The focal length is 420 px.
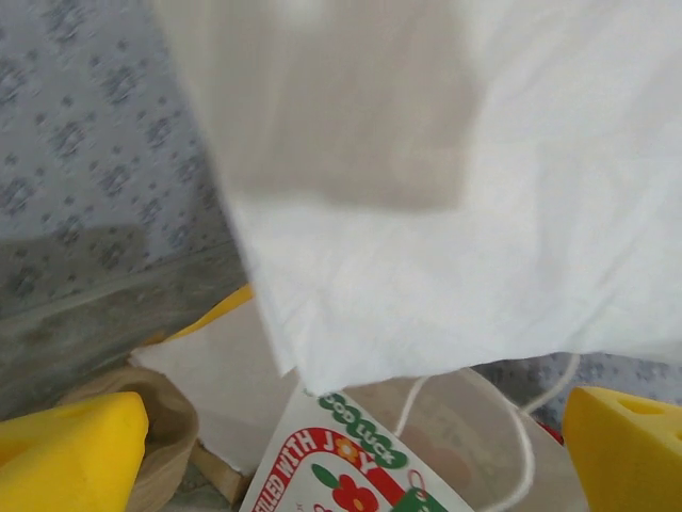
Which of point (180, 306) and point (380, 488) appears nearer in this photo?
point (380, 488)

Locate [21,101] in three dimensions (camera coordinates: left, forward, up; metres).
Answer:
(0.332, 0.423, 0.158)

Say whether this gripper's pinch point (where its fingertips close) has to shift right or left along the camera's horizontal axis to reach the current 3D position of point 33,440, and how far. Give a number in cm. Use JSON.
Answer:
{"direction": "left", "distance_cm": 5.4}

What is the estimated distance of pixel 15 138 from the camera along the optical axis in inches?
17.27

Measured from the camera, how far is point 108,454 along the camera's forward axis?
0.266 ft

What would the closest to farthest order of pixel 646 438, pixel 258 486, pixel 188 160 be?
pixel 646 438 → pixel 258 486 → pixel 188 160

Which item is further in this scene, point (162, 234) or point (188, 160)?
point (162, 234)

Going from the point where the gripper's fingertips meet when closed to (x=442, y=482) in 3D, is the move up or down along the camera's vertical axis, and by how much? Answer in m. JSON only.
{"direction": "down", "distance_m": 0.104}

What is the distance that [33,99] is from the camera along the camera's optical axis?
43.0 centimetres

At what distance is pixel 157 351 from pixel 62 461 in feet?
1.61

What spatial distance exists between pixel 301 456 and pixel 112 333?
37.0 centimetres

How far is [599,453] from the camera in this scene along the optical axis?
0.08m

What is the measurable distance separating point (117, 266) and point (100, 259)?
1.39 inches

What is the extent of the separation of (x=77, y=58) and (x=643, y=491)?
0.56m

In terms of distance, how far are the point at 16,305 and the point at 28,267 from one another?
0.192 ft

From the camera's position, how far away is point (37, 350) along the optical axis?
1.676 feet

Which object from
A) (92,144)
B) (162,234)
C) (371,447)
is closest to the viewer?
(371,447)

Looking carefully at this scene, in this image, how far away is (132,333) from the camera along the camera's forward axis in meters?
0.58

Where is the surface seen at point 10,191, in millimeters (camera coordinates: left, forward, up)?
(378, 464, 73)

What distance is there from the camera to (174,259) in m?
0.73

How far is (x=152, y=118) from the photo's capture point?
552mm

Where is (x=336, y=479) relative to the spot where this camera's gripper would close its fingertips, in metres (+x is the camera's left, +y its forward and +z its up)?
(0.009, 0.223, -0.134)

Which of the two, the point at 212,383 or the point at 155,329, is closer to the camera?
the point at 212,383

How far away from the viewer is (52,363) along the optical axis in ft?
1.65

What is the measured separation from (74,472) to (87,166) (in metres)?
0.55

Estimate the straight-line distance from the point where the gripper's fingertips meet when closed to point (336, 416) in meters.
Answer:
0.22

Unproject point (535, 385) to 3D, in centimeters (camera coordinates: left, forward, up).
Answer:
(-35.4, 77.8, -24.1)
